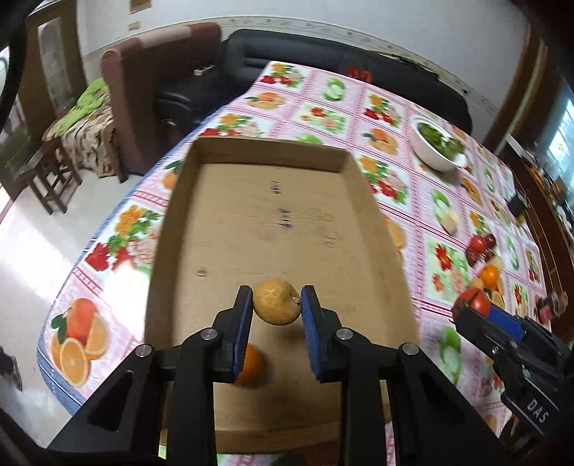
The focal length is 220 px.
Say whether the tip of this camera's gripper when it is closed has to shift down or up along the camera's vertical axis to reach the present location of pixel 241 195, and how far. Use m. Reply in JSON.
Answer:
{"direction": "up", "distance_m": 0.079}

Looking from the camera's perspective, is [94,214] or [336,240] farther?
[94,214]

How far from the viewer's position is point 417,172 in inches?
13.07

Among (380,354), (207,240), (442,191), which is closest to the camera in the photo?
(380,354)

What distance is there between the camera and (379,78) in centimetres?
101.2

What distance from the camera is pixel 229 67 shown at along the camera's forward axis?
1165mm

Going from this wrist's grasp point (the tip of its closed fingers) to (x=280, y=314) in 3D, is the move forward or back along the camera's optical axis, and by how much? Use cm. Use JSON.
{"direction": "back", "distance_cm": 2.3}

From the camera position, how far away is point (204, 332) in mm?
78

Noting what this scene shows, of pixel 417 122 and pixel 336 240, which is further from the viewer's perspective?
pixel 417 122

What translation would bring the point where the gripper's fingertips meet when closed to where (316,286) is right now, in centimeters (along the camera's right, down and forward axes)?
(3.7, 1.2, 6.4)

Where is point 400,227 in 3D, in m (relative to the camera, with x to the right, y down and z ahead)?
(0.162, -0.010, 0.257)

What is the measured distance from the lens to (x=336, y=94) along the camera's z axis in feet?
1.358

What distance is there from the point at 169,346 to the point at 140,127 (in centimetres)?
131.8

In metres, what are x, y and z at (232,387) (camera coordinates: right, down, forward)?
(-0.033, 0.116, 0.137)

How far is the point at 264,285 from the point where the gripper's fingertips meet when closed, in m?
0.020

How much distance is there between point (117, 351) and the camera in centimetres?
13.5

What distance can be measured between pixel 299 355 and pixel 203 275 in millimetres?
106

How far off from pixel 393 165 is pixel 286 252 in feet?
0.869

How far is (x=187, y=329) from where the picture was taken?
0.158 metres

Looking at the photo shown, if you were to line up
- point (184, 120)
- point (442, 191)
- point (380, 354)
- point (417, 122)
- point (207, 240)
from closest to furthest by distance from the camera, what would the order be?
point (380, 354) → point (207, 240) → point (442, 191) → point (417, 122) → point (184, 120)

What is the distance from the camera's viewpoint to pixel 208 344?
72 mm

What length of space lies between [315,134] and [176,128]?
1.088 metres

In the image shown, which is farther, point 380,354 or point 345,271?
point 345,271

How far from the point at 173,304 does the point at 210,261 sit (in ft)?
0.169

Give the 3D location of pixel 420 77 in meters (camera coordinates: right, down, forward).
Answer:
(0.962, -1.045, 0.942)

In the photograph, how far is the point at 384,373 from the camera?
0.204ft

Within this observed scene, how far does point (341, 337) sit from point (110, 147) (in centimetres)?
157.8
